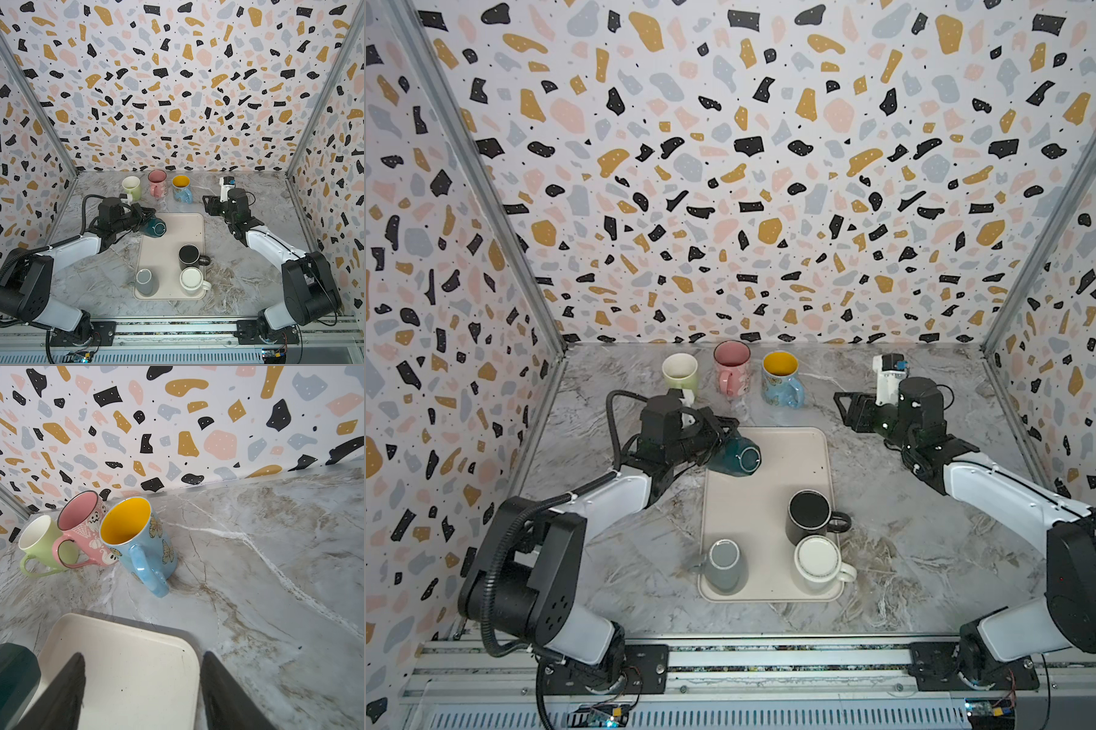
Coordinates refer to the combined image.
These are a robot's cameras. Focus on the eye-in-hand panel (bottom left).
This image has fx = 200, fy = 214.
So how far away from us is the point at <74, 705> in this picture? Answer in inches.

It's about 2.9 inches away.

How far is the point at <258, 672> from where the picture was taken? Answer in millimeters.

I'd estimate 244 millimeters.

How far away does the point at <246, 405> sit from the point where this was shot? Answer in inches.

Roughly 13.6 inches from the viewpoint.

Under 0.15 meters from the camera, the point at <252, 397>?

no

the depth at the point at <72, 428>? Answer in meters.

Approximately 0.403 meters.

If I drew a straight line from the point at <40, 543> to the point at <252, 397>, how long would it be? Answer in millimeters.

About 426 millimeters apart.

